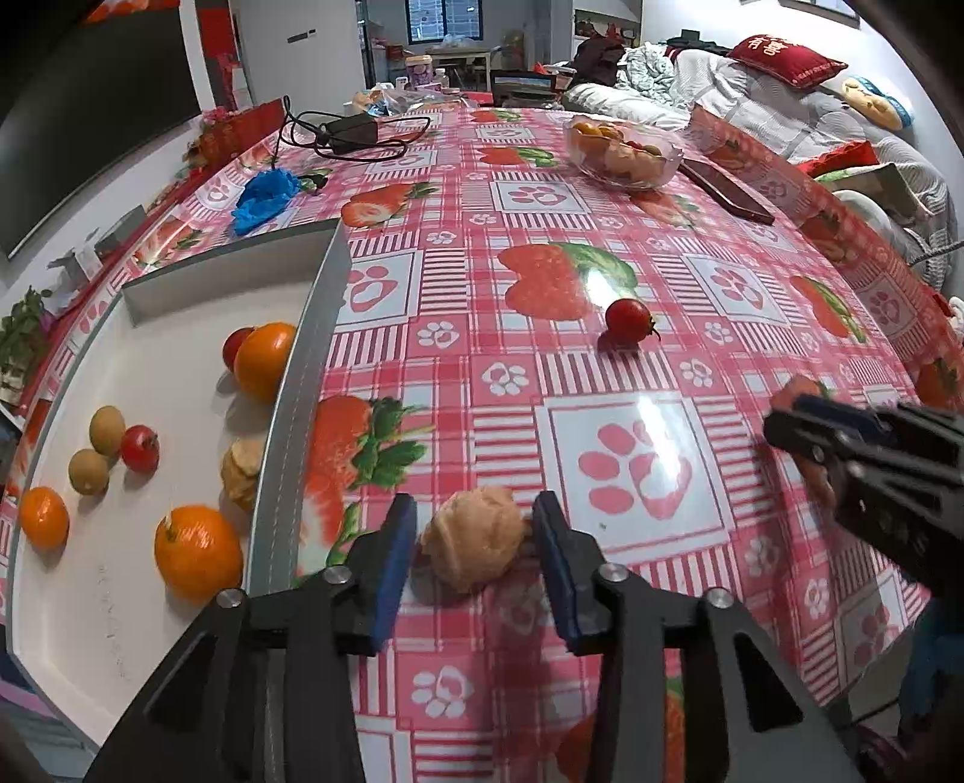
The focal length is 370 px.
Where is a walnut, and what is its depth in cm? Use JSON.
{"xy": [473, 538], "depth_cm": 10.0}
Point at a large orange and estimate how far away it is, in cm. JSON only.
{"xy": [197, 553], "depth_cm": 8.8}
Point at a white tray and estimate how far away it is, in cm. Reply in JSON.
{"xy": [296, 421], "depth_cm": 12.8}
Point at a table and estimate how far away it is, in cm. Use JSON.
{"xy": [603, 199], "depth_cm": 26.9}
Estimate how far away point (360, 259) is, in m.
0.221
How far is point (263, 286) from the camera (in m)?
0.206
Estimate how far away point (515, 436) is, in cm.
14.3
